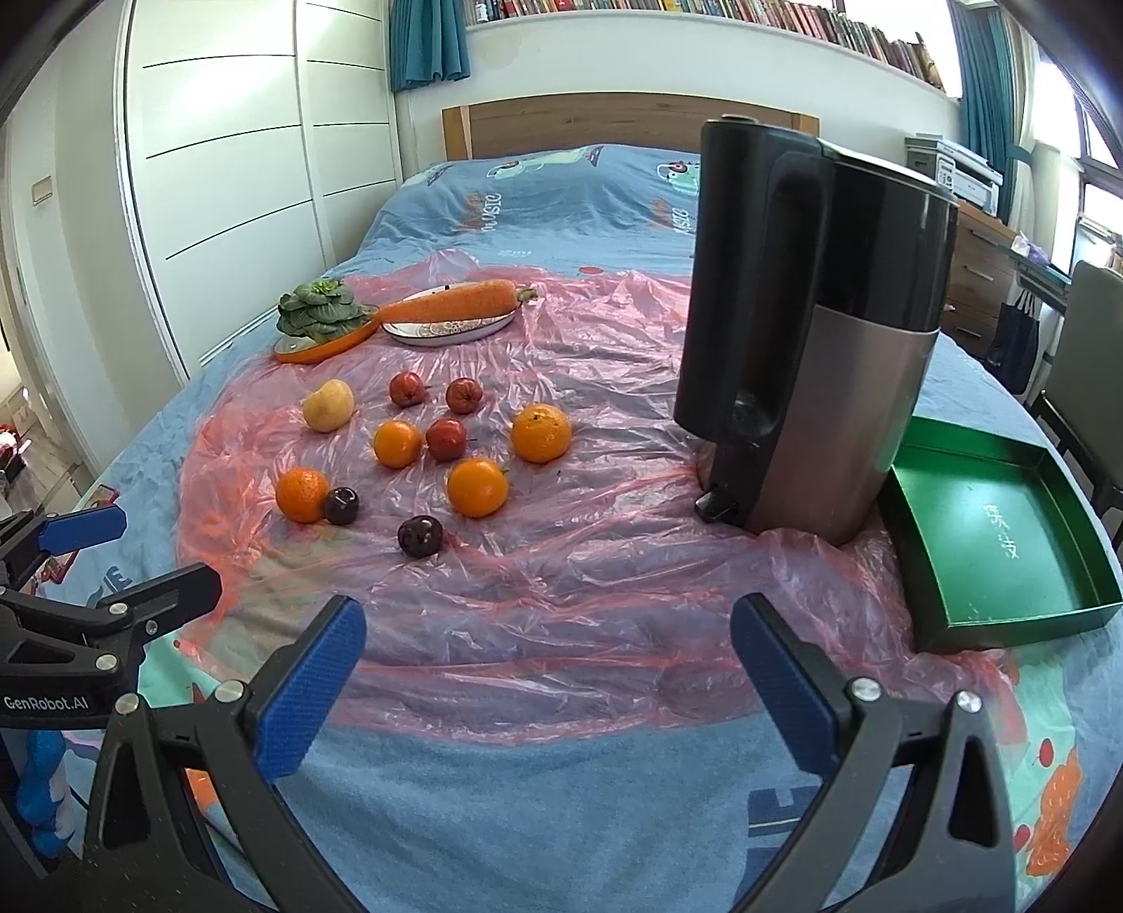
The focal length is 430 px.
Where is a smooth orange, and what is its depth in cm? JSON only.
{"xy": [395, 442], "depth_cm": 32.0}
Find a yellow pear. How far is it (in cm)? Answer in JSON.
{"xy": [329, 407], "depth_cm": 36.0}
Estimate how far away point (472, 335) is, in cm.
48.7
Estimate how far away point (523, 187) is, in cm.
104.7
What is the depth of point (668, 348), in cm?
40.8
